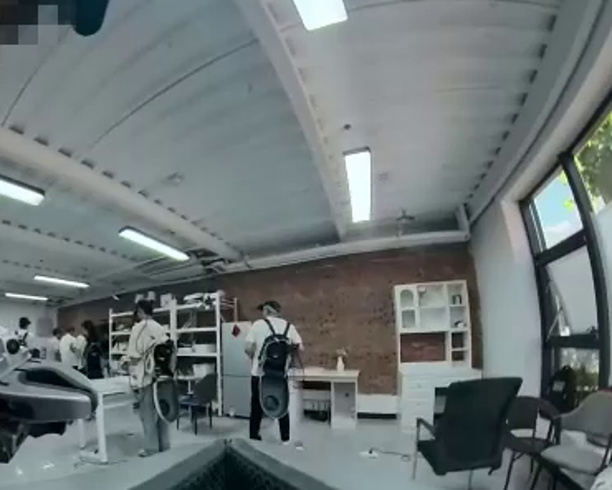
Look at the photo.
At what distance from the camera does point x=222, y=206 appear, in metres? Answer: 3.82 meters
Please tell me whether point x=339, y=356 or point x=333, y=108 is farther from the camera. Answer: point x=339, y=356
Could you work out the distance between point x=303, y=202 and point x=339, y=356, in metres? Answer: 2.85 meters
Tell which is farther away: point x=305, y=146 or point x=303, y=202. Answer: point x=303, y=202
Is the separation between point x=212, y=345 and the camera under 3 meters? (Y/N) Answer: N
What's the spatial distance between point x=305, y=146 and point x=222, y=206, in metres? Answer: 1.61 meters
